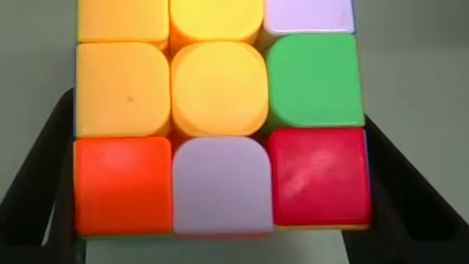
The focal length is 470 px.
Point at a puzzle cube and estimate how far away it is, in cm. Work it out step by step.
Location: (318, 155)
Opposite edges: (318, 129), (319, 227)
Apparent size = √((319 − 318)² + (227 − 129)²) = 98 px
Real size ≈ 2.0 cm
Distance from the camera = focal length × real size ÷ apparent size = 470 × 2.0 ÷ 98 = 9.6 cm
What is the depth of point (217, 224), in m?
0.093
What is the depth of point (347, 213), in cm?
9.4
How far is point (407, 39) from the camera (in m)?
0.156
